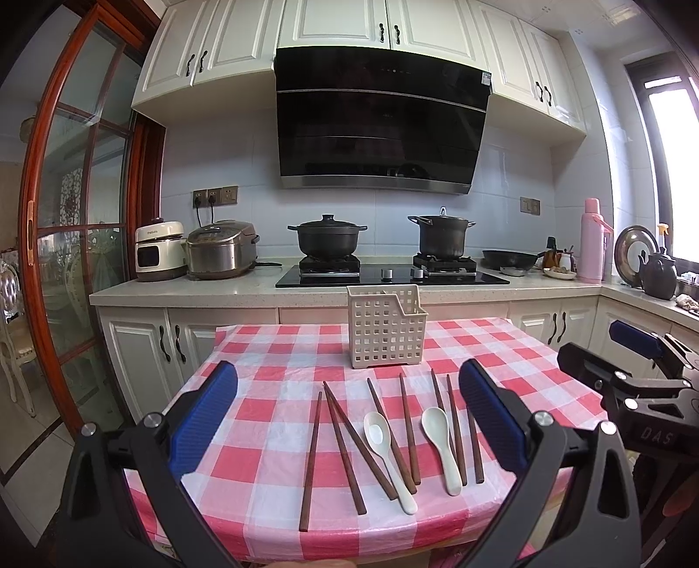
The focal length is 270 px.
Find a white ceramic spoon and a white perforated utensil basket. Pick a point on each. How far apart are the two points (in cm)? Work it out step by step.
White ceramic spoon: at (377, 432), depth ≈ 31.5 cm
White perforated utensil basket: at (387, 318), depth ≈ 48.8 cm
Gap across the image ≈ 13.8 cm
Depth gap = 48.8 − 31.5 = 17.3 cm
Straight-line distance = √(gap across the image² + depth gap²) = √(13.8² + 17.3²) = 22.1 cm
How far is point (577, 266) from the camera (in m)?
1.02
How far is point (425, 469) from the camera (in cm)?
25.4
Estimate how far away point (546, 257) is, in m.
1.10
